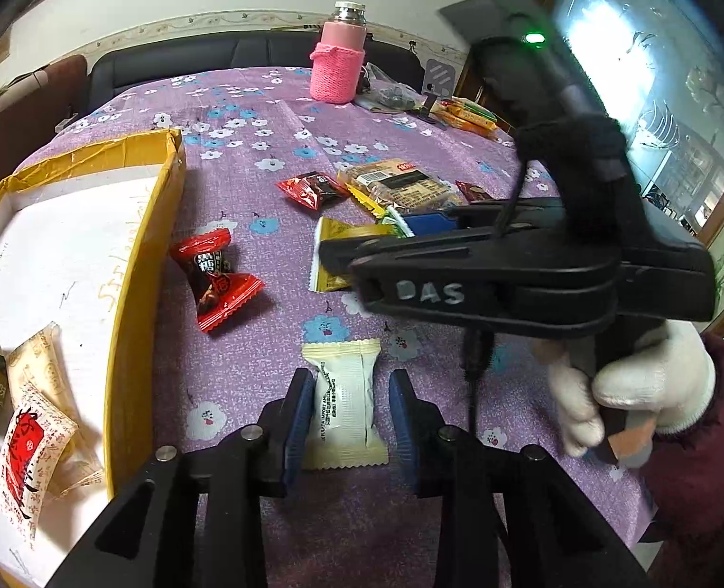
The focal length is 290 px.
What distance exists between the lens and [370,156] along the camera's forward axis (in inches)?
11.33

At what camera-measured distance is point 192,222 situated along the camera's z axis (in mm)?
170

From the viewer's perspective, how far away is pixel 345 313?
15.6 cm

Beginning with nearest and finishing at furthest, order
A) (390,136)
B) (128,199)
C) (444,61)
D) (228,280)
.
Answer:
(228,280) → (128,199) → (390,136) → (444,61)

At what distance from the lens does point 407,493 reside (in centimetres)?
10.2

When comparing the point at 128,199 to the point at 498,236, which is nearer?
the point at 498,236

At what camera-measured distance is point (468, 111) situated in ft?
1.49

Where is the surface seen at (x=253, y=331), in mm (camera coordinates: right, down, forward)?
(-53, 18, 135)

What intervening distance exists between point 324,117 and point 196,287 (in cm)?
30.7

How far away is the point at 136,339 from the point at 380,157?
284 millimetres

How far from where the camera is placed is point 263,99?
1.194 feet

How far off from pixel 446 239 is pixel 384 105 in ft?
1.53

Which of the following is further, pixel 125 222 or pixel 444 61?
pixel 444 61

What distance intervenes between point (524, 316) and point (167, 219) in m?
0.18

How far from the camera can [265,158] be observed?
237 mm

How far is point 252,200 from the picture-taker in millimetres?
197

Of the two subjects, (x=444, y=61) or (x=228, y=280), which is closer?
(x=228, y=280)

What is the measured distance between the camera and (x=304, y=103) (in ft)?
1.19

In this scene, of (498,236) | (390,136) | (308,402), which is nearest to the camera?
(498,236)

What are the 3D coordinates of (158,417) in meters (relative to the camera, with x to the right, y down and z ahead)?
(-0.086, 0.052, 0.094)

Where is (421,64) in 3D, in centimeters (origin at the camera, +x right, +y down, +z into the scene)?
(36.9, -138.1, 133.0)

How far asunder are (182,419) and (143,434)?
0.02 metres

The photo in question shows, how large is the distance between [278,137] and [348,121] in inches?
4.56
